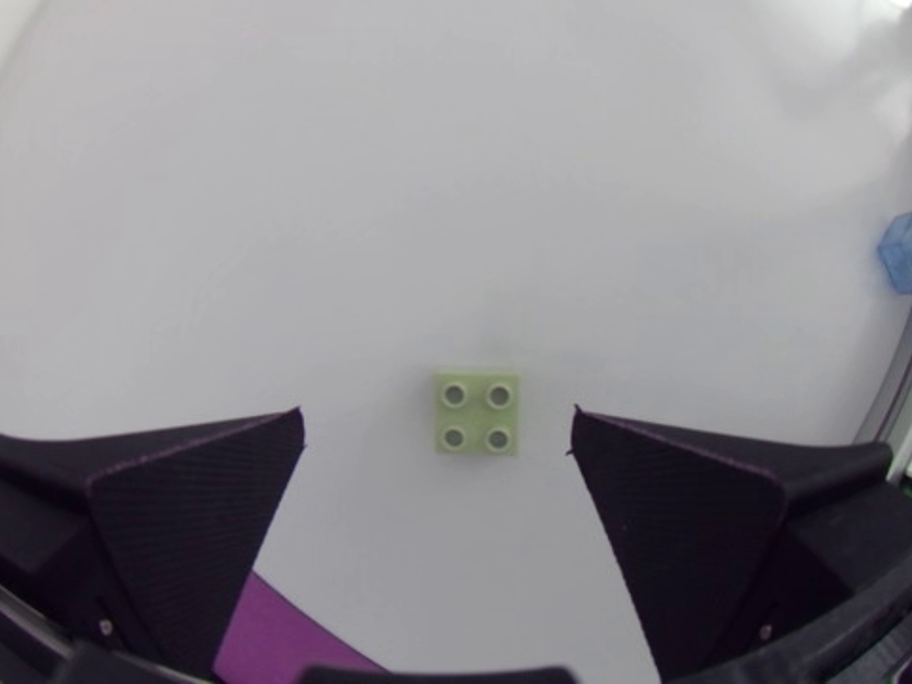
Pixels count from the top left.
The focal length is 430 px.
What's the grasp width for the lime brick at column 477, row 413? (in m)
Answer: 0.030 metres
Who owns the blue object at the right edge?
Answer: The photo can't show who owns it.
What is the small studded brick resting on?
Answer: A smooth white surface.
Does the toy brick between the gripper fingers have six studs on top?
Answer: No, it has four studs.
